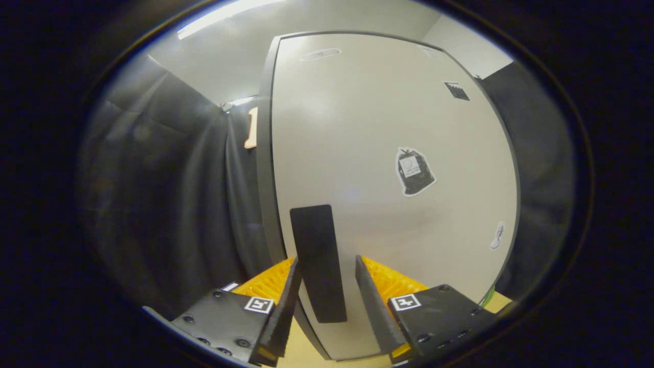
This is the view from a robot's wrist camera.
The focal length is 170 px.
what is distance of pixel <243, 155> to the camera
(1) 51.5 centimeters (2) 75.7 centimeters
Answer:
2
what depth is pixel <251, 90> at
(1) 168.6 centimeters (2) 115.4 centimeters (3) 79.0 centimeters (4) 246.3 centimeters
Answer:
3
Now determine: pixel <248, 110> or pixel <198, 223>, which is farther from the camera?
(1) pixel <248, 110> (2) pixel <198, 223>
Answer:
1
How much greater is the camera distance to pixel <210, 221> than to pixel <190, 219>?
(1) 10.5 centimeters (2) 5.2 centimeters
Answer:
1
